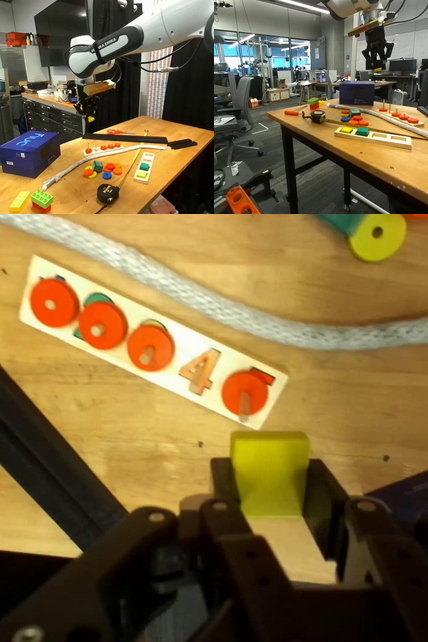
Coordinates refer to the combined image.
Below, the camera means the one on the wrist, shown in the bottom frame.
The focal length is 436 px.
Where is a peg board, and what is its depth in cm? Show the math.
Location: (191, 353)
Edge pixels: (25, 286), (275, 405)
Apparent span = √((275 - 25)² + (405 - 286)²) = 277 px
Actual span ≈ 21.7 cm
Depth = focal length · actual span / apparent span = 436 · 21.7 / 277 = 34.2 cm
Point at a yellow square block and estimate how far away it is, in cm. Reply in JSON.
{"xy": [271, 469], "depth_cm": 16.3}
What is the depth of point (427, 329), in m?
0.31
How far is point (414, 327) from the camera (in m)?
0.31
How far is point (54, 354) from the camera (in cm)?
37.3
